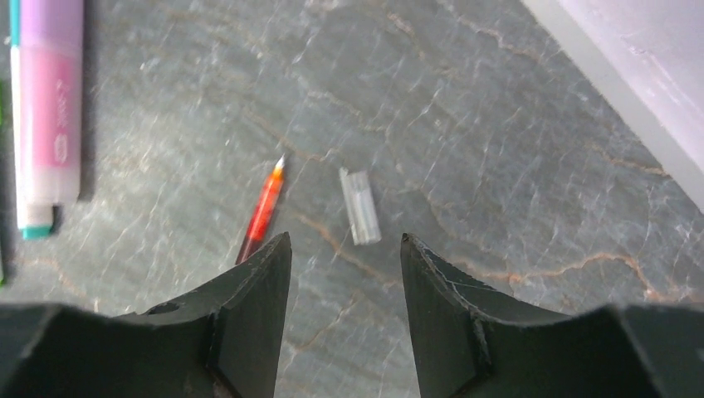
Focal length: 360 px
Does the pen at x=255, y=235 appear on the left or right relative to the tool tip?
left
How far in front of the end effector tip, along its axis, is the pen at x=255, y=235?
1.0 in
